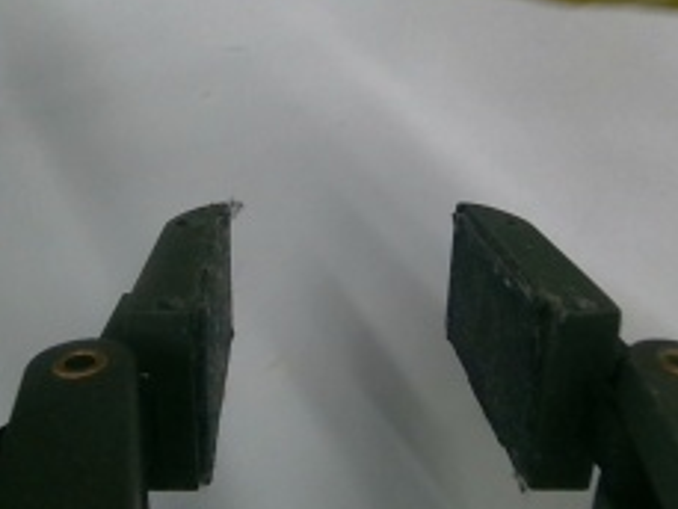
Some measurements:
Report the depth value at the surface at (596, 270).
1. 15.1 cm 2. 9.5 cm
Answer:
1
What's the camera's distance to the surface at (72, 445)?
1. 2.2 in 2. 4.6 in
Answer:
1
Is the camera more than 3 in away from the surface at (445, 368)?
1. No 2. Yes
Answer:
2
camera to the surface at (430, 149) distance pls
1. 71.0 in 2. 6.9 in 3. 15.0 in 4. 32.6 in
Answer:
2
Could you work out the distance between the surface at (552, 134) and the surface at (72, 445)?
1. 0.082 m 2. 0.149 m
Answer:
2
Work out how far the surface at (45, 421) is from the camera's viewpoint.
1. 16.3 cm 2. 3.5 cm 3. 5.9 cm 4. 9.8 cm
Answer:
3
